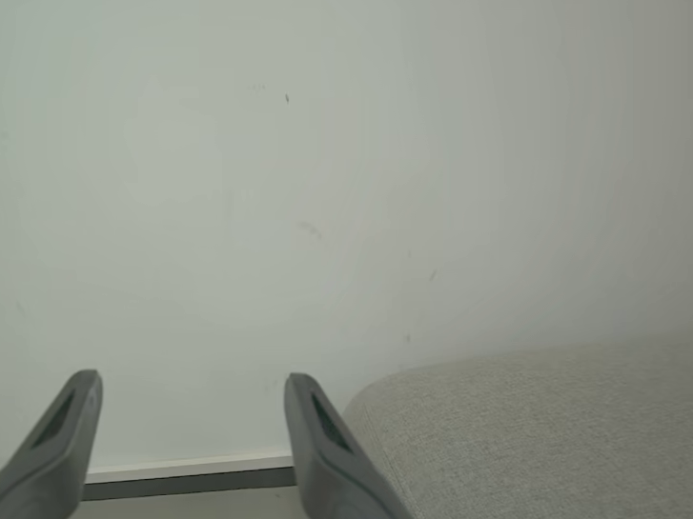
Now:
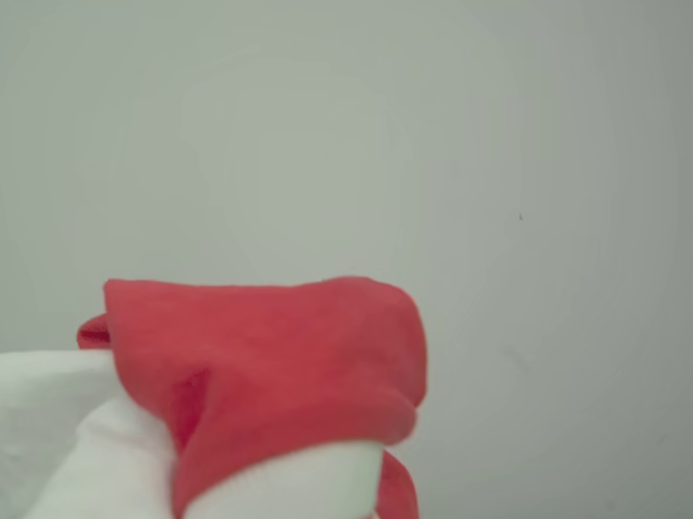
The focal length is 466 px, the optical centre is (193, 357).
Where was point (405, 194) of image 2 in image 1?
[182, 88]
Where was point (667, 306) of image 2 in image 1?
[417, 155]
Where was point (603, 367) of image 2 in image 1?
[379, 219]
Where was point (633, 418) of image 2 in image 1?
[410, 259]
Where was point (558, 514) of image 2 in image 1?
[371, 355]
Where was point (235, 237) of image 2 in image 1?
[32, 159]
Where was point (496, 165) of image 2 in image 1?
[254, 46]
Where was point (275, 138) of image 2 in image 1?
[44, 46]
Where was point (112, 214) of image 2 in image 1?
out of view
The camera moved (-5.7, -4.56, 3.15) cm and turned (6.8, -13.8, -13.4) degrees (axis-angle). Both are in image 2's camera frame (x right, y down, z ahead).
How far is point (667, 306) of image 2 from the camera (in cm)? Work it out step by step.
In image 1: (417, 155)
Lens distortion: too large to triangulate
Depth by eye ~ 46.8 cm
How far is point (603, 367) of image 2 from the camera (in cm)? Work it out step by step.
In image 1: (379, 219)
Lens distortion: too large to triangulate
Depth by eye ~ 50.7 cm
